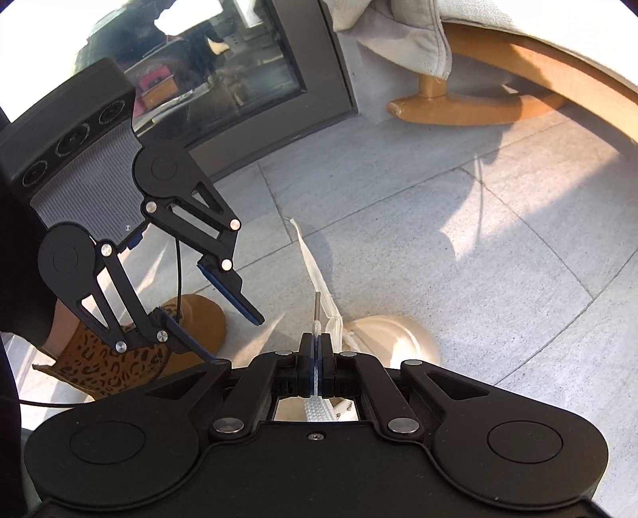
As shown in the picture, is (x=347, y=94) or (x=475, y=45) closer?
(x=475, y=45)

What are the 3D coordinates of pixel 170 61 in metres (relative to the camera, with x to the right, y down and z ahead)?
(-0.288, -0.407, 0.428)

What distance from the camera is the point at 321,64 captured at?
0.51 meters

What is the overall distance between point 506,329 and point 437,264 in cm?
11.7

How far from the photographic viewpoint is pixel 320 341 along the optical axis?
132 millimetres

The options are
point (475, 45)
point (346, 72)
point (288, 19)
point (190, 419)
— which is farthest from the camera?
point (346, 72)

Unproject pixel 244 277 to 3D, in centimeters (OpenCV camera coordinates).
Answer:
(-10.6, 1.4, 42.7)

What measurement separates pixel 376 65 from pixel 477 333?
508 millimetres

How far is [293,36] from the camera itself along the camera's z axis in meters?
0.45

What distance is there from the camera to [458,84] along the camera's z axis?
437 mm

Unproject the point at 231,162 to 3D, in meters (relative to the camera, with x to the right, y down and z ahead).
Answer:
(-0.186, -0.231, 0.608)

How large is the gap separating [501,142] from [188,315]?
589mm

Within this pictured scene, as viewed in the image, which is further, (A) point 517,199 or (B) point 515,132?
(B) point 515,132

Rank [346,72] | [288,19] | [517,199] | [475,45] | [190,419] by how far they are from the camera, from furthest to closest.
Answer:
[346,72]
[288,19]
[517,199]
[475,45]
[190,419]

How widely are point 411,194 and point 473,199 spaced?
0.313 feet

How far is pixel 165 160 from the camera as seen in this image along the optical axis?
6.72 inches

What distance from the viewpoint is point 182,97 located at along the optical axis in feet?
1.61

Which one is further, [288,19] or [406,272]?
[288,19]

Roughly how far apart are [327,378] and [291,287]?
0.950 ft

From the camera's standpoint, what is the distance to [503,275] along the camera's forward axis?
306 mm

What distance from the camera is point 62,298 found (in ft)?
0.42

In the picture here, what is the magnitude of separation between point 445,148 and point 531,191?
17.7cm

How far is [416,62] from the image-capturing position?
0.26 meters
